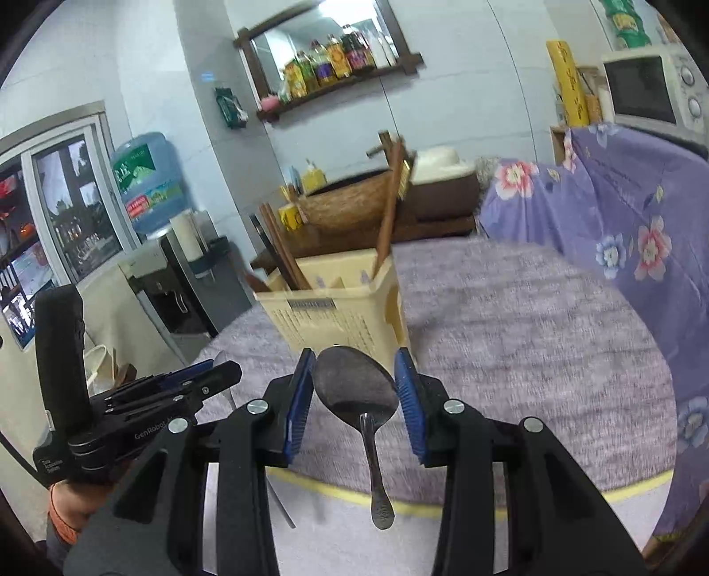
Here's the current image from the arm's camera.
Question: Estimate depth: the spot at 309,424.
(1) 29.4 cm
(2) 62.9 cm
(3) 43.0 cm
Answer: 1

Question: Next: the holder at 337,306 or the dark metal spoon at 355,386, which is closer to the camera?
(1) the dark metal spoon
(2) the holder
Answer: 1

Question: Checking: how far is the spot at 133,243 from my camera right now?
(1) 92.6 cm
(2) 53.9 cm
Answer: 1

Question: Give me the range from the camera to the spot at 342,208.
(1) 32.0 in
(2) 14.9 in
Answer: 1

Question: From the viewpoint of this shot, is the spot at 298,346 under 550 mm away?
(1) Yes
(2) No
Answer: 1

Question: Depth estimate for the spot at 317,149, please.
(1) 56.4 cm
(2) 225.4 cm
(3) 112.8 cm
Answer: 3

